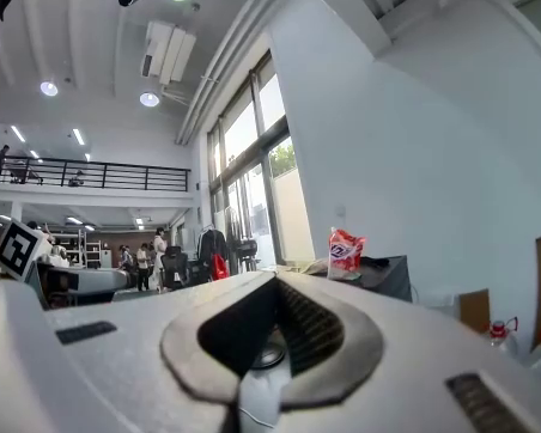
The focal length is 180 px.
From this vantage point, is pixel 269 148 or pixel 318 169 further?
pixel 269 148

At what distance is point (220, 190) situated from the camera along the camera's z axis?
441.9 centimetres

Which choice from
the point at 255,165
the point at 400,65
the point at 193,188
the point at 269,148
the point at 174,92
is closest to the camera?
the point at 400,65

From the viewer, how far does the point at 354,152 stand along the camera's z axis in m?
1.361

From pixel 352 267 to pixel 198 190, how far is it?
16.291ft

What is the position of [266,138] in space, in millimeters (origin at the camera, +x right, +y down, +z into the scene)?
(-79, -1257, 2726)

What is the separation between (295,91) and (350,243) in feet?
6.162

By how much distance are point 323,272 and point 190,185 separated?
5498mm

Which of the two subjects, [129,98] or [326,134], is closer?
[326,134]

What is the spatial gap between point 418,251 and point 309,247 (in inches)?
53.38

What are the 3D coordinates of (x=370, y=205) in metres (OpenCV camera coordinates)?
(0.792, -0.072, 1.316)

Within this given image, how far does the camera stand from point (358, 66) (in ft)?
3.816

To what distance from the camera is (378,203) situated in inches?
49.59

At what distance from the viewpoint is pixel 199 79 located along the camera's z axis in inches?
153.91

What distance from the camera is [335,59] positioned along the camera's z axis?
131.9cm

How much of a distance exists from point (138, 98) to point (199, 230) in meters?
4.484

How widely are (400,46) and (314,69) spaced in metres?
0.947

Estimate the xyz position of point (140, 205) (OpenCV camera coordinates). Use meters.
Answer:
(-3.821, -0.222, 4.754)

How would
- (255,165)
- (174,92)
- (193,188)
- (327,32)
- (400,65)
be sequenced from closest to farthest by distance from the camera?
(400,65)
(327,32)
(255,165)
(174,92)
(193,188)

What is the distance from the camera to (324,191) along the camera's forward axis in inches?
65.45

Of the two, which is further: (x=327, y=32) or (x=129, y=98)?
(x=129, y=98)

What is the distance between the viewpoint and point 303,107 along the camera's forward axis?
174.7 cm

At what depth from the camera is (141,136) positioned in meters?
4.667
